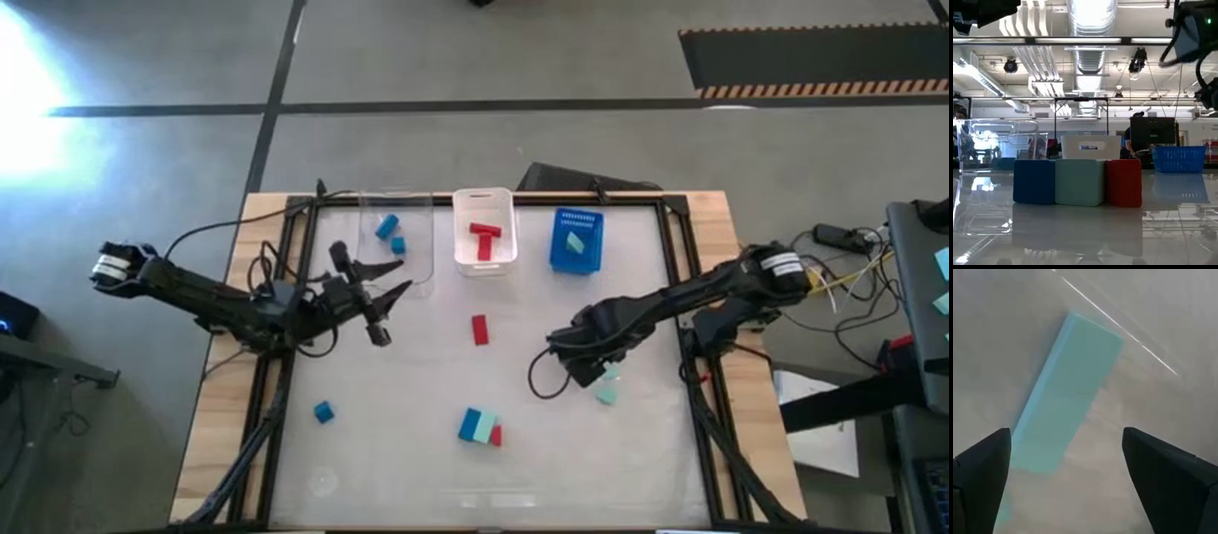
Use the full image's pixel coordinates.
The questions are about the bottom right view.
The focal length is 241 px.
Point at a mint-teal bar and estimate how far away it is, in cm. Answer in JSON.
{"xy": [1066, 394], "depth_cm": 14.5}
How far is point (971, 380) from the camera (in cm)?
13.4
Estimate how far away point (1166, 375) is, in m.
0.155
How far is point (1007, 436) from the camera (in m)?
0.100
